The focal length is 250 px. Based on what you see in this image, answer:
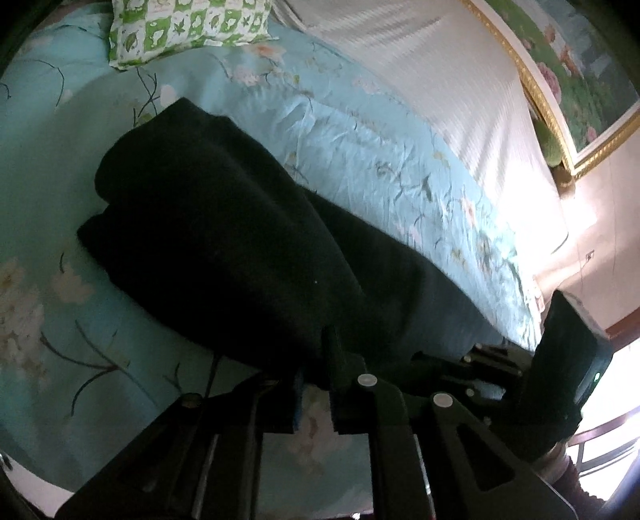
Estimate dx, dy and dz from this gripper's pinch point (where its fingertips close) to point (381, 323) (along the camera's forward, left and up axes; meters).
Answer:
(0.043, -0.049, -0.005)

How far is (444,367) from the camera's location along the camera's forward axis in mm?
156

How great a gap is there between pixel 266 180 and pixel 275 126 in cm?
13.8

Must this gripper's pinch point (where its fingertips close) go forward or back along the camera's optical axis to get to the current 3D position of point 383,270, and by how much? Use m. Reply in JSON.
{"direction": "forward", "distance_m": 0.067}

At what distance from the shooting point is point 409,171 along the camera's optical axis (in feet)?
1.295

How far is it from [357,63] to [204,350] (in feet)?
2.053

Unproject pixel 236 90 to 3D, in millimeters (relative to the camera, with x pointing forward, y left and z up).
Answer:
(226, 93, 211)

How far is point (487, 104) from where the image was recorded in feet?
1.341

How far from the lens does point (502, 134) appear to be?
45.6 centimetres

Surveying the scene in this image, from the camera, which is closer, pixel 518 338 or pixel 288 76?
pixel 288 76

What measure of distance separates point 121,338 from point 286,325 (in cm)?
8.9

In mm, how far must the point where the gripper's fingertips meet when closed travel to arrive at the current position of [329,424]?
72

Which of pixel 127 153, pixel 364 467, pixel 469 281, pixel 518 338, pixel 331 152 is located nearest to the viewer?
pixel 127 153

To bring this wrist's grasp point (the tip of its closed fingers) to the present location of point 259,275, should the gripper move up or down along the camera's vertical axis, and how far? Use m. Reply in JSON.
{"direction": "up", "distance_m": 0.032}

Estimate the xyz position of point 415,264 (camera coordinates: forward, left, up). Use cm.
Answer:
(21.6, -9.3, 0.4)

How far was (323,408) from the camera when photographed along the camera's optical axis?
14.7cm

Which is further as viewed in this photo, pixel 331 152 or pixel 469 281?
pixel 469 281

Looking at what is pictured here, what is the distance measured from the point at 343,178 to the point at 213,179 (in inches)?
7.75

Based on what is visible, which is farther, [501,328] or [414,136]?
[414,136]

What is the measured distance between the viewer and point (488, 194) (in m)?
0.621

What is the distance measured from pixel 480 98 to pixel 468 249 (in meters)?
0.401

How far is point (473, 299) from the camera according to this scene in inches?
14.54

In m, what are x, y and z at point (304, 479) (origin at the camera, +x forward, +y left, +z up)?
(0.115, 0.007, -0.134)

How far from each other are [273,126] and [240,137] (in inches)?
4.41

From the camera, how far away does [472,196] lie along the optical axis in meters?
0.551

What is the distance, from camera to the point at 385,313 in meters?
0.179

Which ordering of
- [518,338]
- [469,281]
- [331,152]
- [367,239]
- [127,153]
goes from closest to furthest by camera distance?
[127,153] → [367,239] → [331,152] → [469,281] → [518,338]
